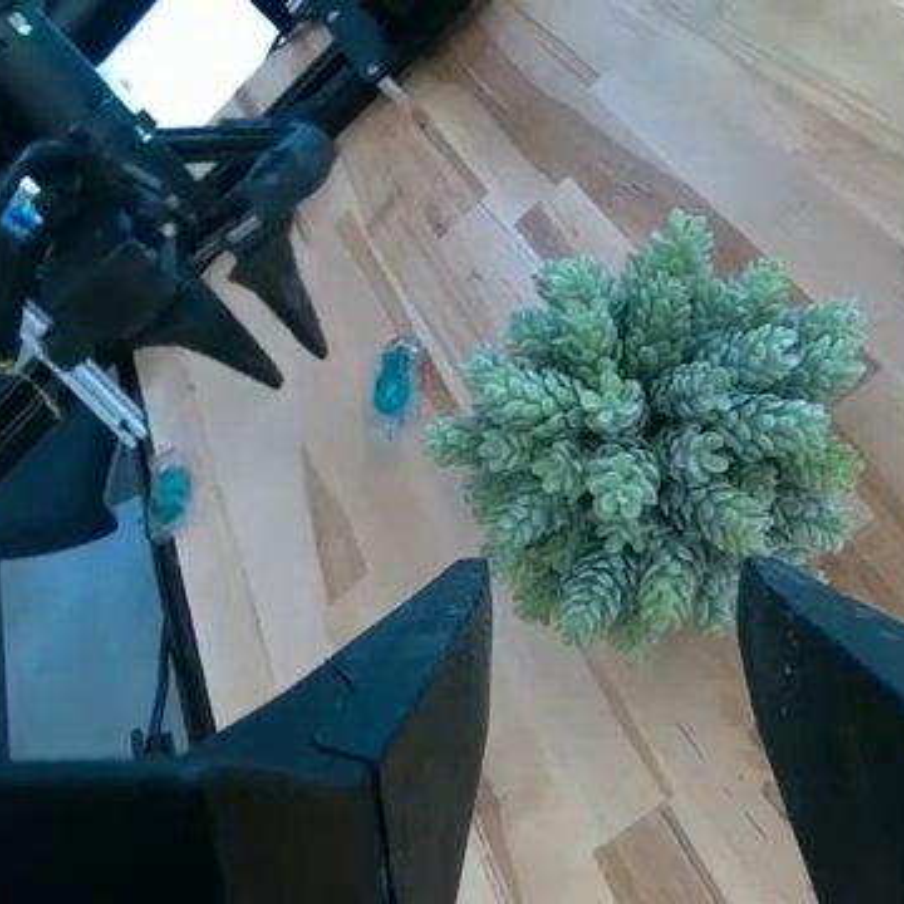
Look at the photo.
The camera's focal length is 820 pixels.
* **the plant seen at (661, 465) fingertip range:** 5.7 in.
